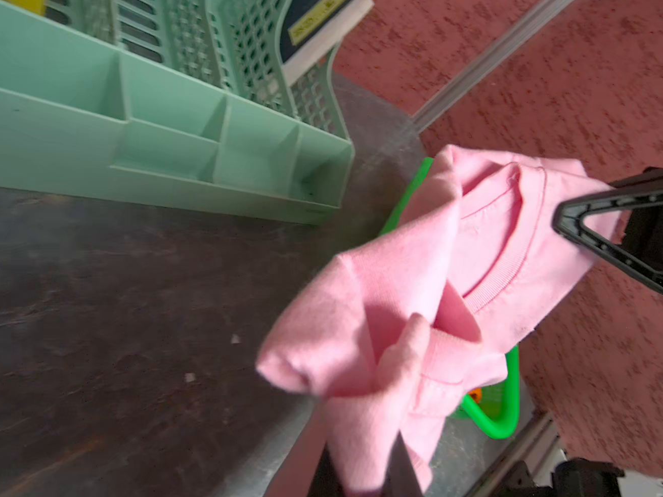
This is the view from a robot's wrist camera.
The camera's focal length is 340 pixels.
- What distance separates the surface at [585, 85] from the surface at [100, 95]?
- roughly 0.816 m
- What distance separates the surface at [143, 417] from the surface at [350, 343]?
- roughly 0.233 m
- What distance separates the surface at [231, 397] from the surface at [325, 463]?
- roughly 0.238 m
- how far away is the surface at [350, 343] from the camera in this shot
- roughly 0.081 m
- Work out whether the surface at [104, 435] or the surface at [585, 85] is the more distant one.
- the surface at [585, 85]
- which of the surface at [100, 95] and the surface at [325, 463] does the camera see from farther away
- the surface at [100, 95]
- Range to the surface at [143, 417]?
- roughly 0.250 m
